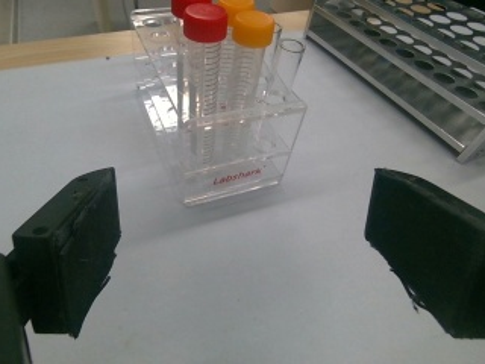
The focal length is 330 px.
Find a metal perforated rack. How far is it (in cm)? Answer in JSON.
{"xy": [440, 55], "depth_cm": 28.4}
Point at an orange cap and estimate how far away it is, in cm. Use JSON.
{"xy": [252, 34], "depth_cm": 16.2}
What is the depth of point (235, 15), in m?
0.165
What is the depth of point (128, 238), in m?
0.215
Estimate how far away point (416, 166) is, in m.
0.280
